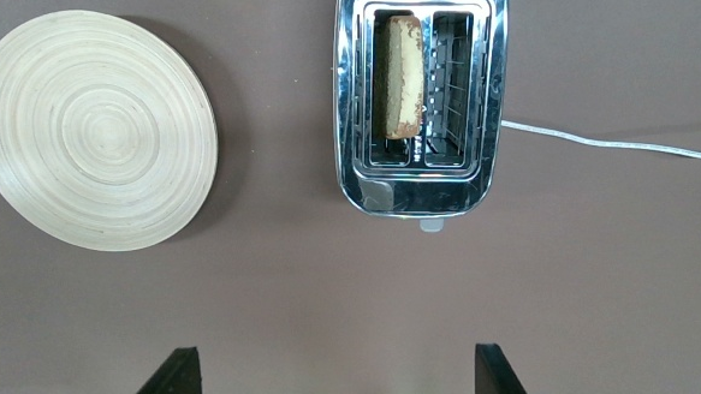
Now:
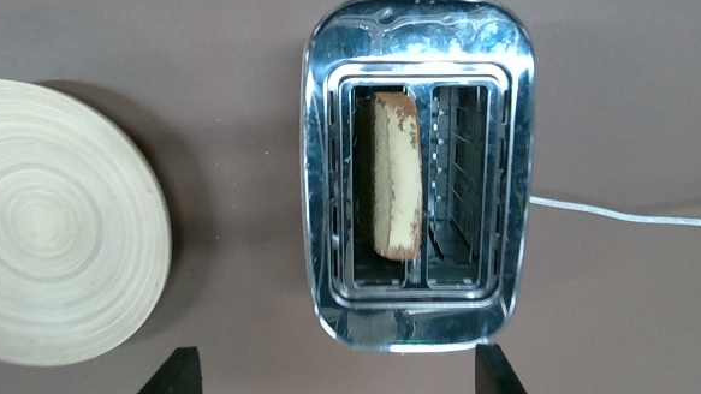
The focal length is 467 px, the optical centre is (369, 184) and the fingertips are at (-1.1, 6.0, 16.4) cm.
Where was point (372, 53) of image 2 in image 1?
out of view
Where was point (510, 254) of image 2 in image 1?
[488, 140]
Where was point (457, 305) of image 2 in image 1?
[447, 180]
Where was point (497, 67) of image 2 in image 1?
out of view
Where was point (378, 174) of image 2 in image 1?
[391, 77]
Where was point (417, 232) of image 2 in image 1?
[420, 112]
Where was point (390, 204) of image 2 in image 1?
[400, 90]
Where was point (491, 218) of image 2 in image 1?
[474, 113]
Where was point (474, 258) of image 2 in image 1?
[461, 152]
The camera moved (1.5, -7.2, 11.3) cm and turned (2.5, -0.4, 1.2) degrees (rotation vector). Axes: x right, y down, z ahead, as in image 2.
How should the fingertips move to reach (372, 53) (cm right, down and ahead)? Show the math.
Match in image 1: out of view, so can't triangulate
Depth by eye ≈ 29.0 cm
Right of the camera = (x - centre x) × depth / focal length = (372 - 369) × 29.0 / 467 = 0.2 cm
Down from the camera = (y - centre y) × depth / focal length = (53 - 184) × 29.0 / 467 = -8.1 cm
From the fingertips = (right, down, depth) - fingertips = (0.2, -8.1, 29.0) - (-1.1, 6.0, 16.4) = (1.3, -14.1, 12.6) cm
Would the fingertips close on that exact spot? no
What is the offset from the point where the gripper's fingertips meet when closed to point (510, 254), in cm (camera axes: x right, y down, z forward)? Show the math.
Match in image 1: (488, 140)
Lens distortion: small
With the camera's turn undone = (488, 140) rotated by (-2.5, 0.4, -1.2) degrees = (490, 158)
Parallax in y = 158 - 254 = -96 px
Pixels from centre = 158 - 184 = -26 px
Depth = (focal length × move down - pixels from centre × move ahead) / parallax = (467 × (-7.2) - (-26) × 11.3) / (-96) = (-3362.4 - (-293.8)) / (-96) = -3068.6 / (-96) = 32.0 cm
Right of the camera = (x - centre x) × depth / focal length = (510 - 369) × 32.0 / 467 = 9.7 cm
Down from the camera = (y - centre y) × depth / focal length = (254 - 184) × 32.0 / 467 = 4.8 cm
From the fingertips = (right, down, depth) - fingertips = (9.7, 4.8, 32.0) - (-1.1, 6.0, 16.4) = (10.8, -1.2, 15.6) cm
Would the fingertips close on that exact spot? no
